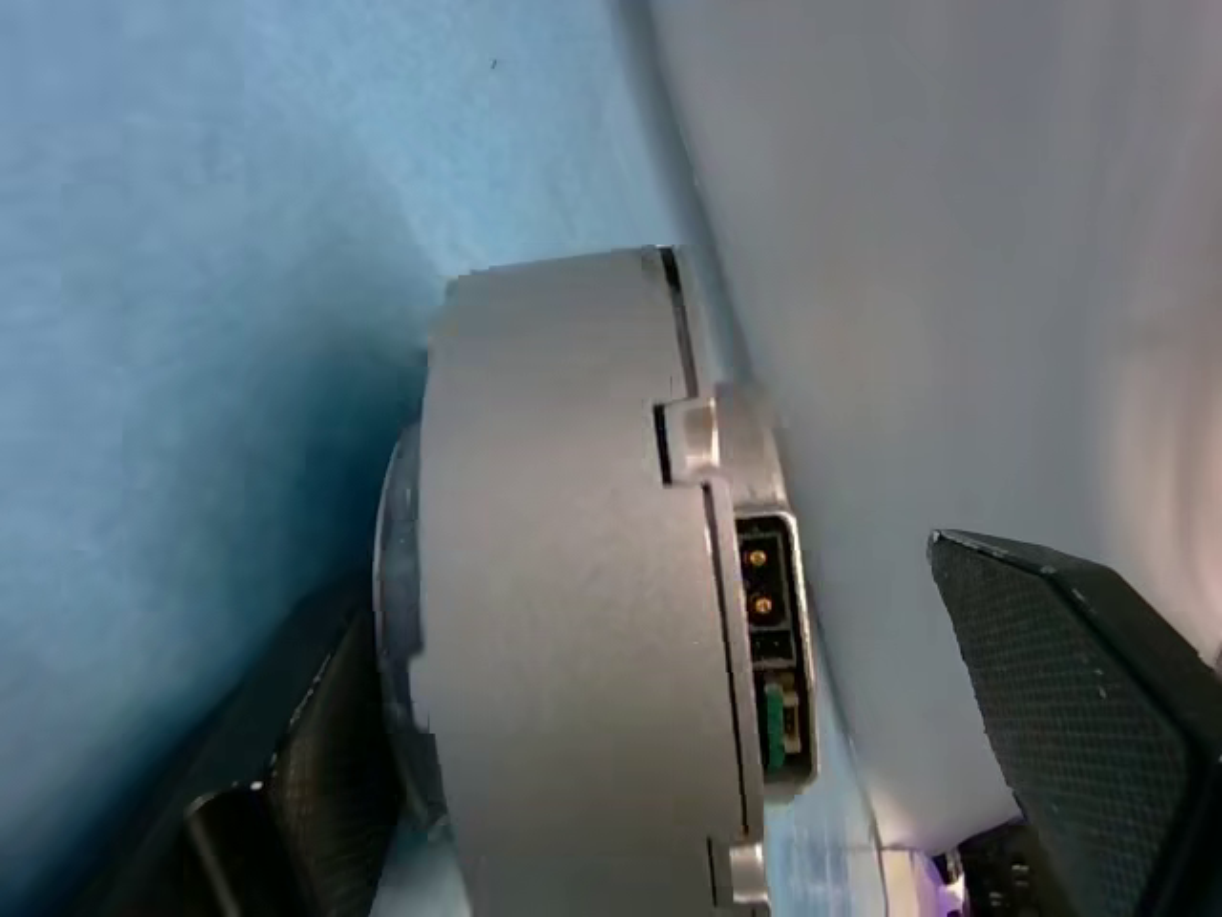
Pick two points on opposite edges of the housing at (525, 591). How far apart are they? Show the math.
Physical size: about 4.9 cm
Edge pixels: (375, 601), (804, 574)
Apparent size = sqrt((804 - 375)^2 + (601 - 574)^2) = 430 px
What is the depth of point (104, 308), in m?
0.08
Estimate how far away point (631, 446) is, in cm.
7.5
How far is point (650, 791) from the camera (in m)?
0.07
